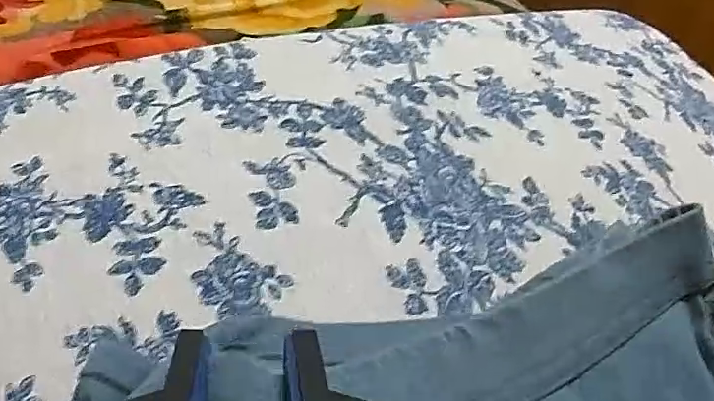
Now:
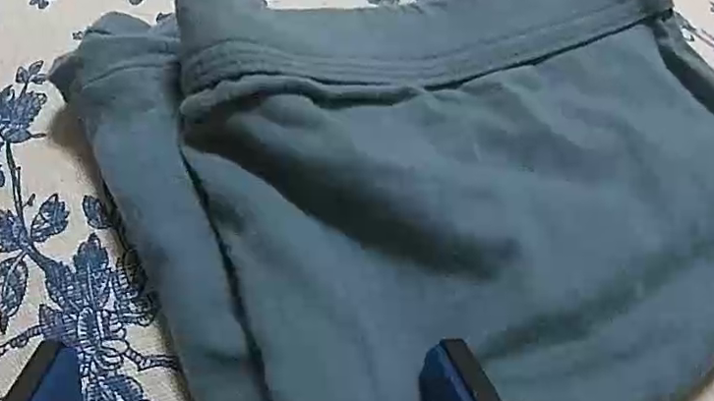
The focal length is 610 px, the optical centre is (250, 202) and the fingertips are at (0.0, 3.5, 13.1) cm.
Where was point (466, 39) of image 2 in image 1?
[509, 371]
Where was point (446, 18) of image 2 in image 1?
[491, 343]
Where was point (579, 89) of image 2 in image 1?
out of view
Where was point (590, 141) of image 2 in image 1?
out of view
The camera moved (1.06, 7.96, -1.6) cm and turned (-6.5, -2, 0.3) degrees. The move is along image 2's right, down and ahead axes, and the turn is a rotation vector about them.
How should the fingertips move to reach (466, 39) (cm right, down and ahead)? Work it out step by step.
Same point in image 1: (509, 371)
Lens distortion: too large to triangulate
Depth by eye ≈ 17.5 cm
Right of the camera ≈ 6.7 cm
Down from the camera ≈ -5.0 cm
Offset = (right, down, depth) - fingertips = (6.7, -5.0, 17.5) - (0.0, 3.5, 13.1) = (6.7, -8.5, 4.4) cm
Between the fingers? no
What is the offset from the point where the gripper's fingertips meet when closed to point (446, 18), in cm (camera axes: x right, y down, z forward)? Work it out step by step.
Same point in image 1: (491, 343)
Lens distortion: too large to triangulate
Depth by eye ≈ 18.0 cm
Right of the camera ≈ 6.2 cm
Down from the camera ≈ -5.9 cm
Offset = (right, down, depth) - fingertips = (6.2, -5.9, 18.0) - (0.0, 3.5, 13.1) = (6.2, -9.4, 4.9) cm
Between the fingers? no
